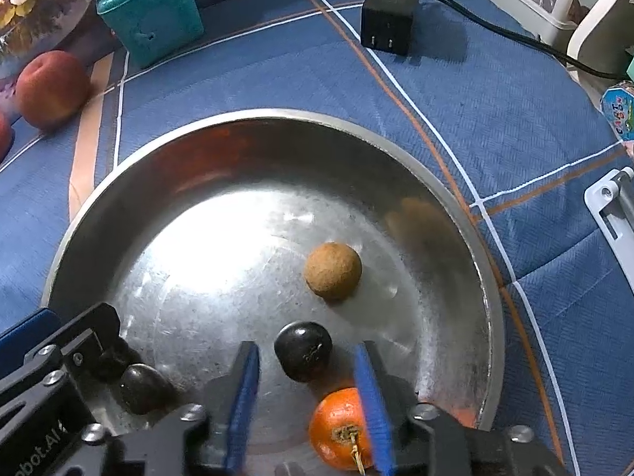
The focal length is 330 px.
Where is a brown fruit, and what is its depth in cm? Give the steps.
Pixel: (334, 268)
Edge pixels: (319, 295), (346, 245)
Size in the image = √((346 - 319)² + (295 - 245)²) = 57 px
Real size ≈ 2.5 cm
Distance = focal length · real size / size in the image = 330 · 2.5 / 57 = 14.5 cm
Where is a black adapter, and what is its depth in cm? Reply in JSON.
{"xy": [391, 3], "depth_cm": 17.2}
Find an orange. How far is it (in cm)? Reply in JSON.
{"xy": [337, 417], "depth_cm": 11.8}
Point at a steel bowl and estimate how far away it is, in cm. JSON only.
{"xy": [199, 234], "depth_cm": 17.6}
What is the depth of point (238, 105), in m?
0.20
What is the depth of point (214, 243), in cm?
17.4
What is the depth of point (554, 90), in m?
0.18
